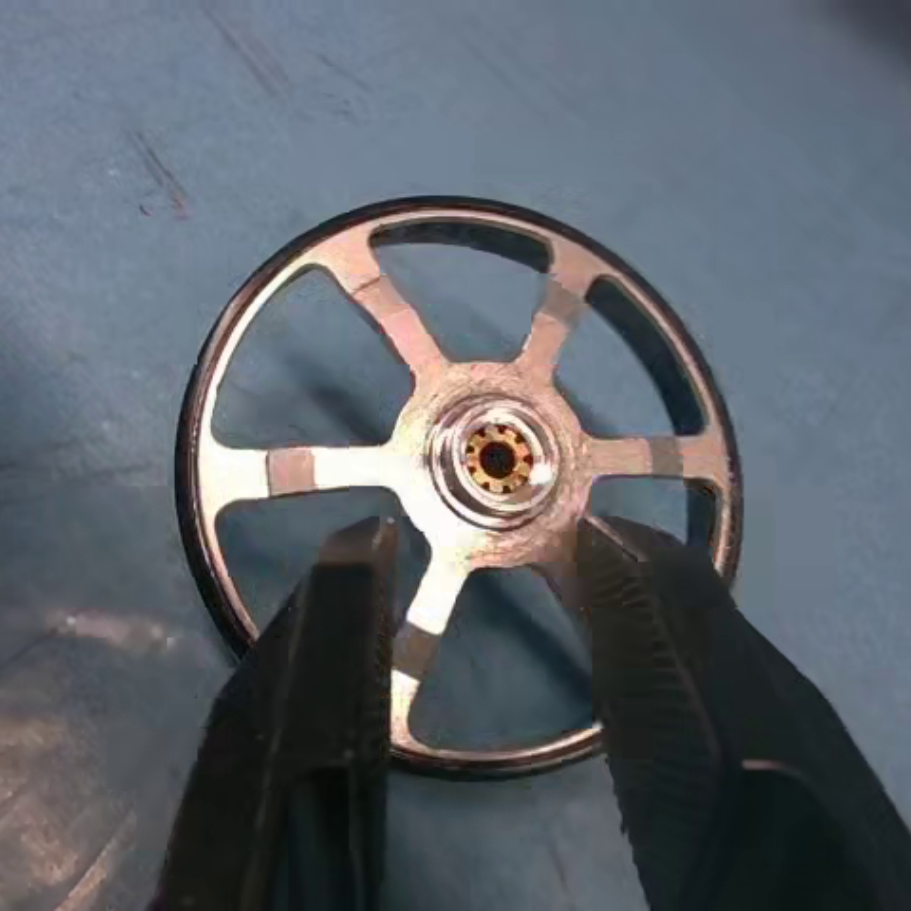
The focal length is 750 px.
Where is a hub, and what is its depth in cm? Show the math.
Pixel: (492, 454)
Opposite edges: (429, 464), (557, 464)
Size in the image = 557 - 429 = 128 px
Actual size: about 1.8 cm
Depth = focal length * actual size / size in the image = 750 * 1.8 / 128 = 10.5 cm
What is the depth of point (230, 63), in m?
0.177
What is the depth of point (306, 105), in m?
0.178
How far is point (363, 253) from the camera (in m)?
0.108
